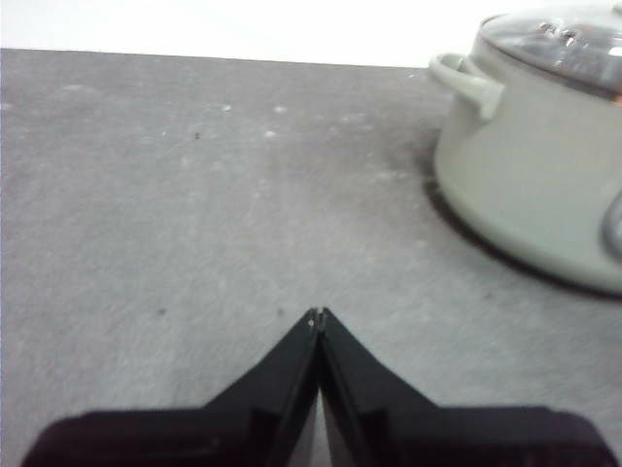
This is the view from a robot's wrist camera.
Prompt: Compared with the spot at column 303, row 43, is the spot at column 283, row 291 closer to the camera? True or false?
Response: true

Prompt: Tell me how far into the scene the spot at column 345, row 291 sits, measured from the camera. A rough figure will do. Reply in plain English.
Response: The spot at column 345, row 291 lies at roughly 30 cm from the camera.

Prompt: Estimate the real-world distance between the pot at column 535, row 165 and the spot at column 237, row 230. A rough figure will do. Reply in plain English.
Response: A straight line from the pot at column 535, row 165 to the spot at column 237, row 230 would be 21 cm long.

